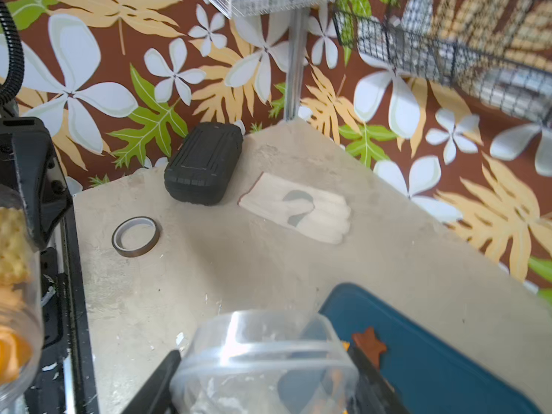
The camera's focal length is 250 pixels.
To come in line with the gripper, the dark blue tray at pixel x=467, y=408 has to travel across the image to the left.
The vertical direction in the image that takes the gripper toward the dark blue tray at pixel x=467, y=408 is down.
